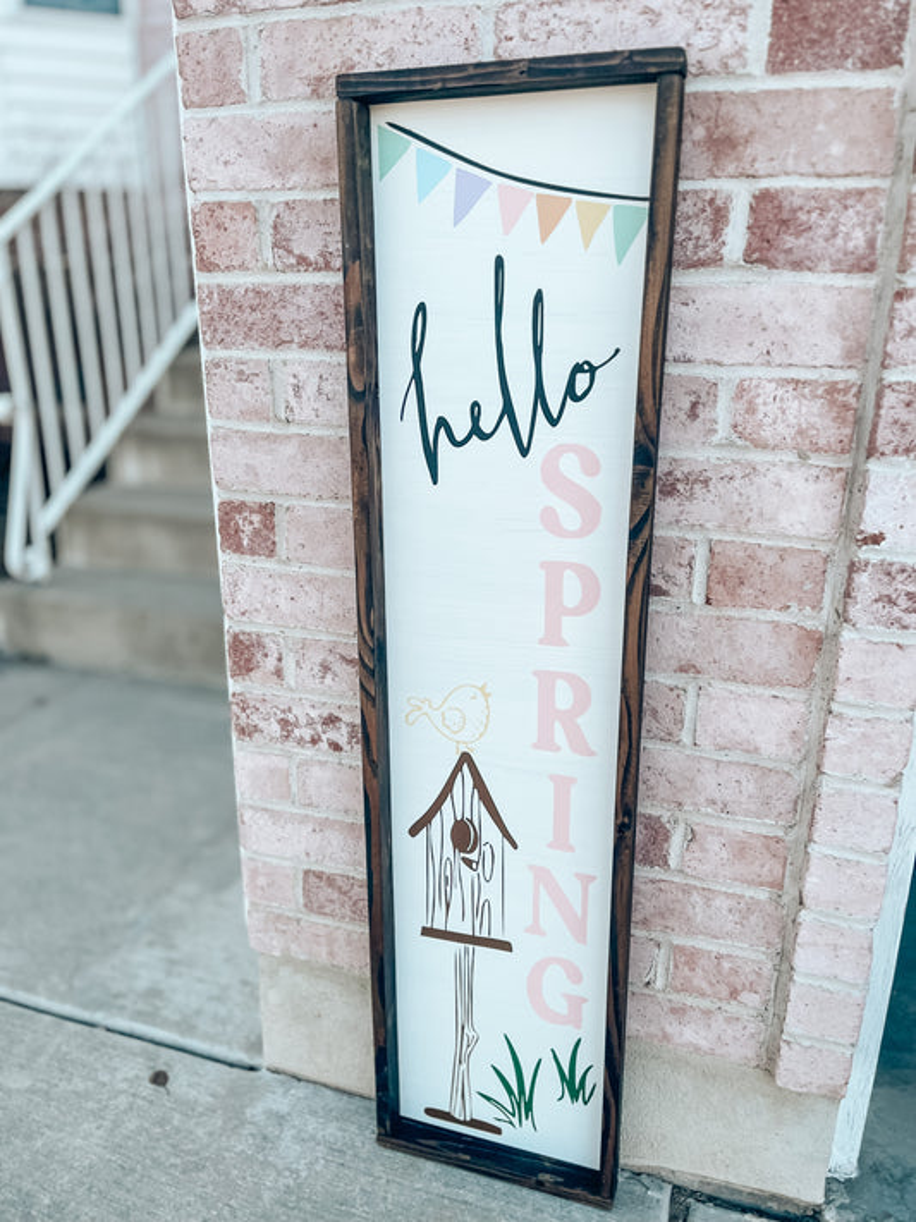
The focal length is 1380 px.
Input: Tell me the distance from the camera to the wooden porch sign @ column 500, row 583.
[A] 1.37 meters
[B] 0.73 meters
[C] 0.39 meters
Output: A
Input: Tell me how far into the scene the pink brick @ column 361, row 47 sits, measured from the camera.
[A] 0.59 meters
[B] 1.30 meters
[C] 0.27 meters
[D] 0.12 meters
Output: B
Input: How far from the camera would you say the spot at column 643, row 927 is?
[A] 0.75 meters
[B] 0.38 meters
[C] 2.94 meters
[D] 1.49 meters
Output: D
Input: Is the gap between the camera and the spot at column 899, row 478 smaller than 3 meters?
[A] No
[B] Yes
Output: B
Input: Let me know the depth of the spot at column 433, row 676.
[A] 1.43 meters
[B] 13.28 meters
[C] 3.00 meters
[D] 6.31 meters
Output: A
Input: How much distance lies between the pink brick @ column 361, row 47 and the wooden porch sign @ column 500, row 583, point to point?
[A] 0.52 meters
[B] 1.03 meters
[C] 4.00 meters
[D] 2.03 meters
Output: A
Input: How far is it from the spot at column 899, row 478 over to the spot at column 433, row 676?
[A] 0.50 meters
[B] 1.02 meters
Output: A
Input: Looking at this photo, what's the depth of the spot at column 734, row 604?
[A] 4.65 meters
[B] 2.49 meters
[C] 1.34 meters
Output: C
